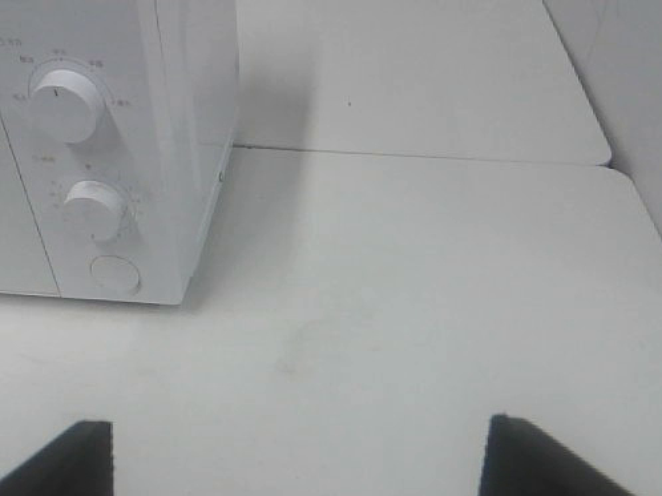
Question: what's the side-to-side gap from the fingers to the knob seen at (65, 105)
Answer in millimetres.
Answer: 120mm to the left, approximately.

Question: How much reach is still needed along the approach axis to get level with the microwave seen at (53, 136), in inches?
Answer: Around 11.1in to go.

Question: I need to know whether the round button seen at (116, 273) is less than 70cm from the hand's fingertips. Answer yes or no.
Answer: Yes.

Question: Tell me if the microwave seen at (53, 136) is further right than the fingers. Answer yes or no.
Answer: No.

